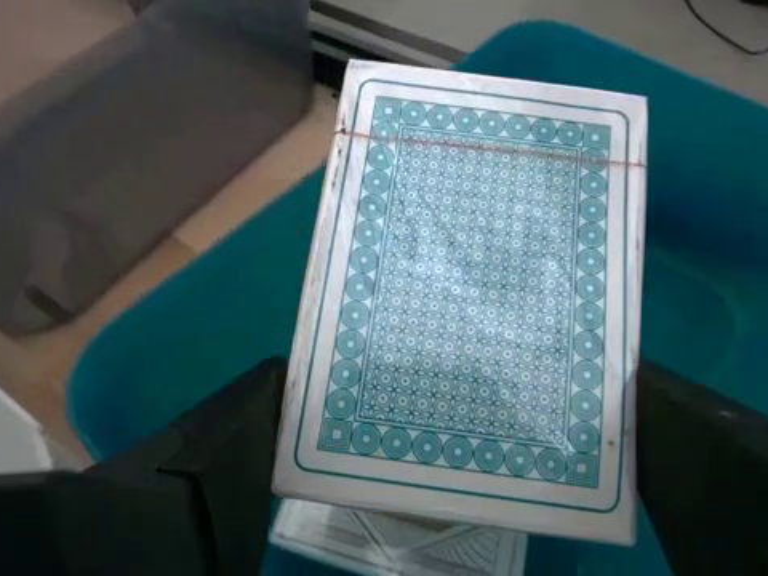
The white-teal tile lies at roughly 9.5 centimeters from the camera.
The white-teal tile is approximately 6.2 centimeters in width.
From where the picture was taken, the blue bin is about 17.0 centimeters away.
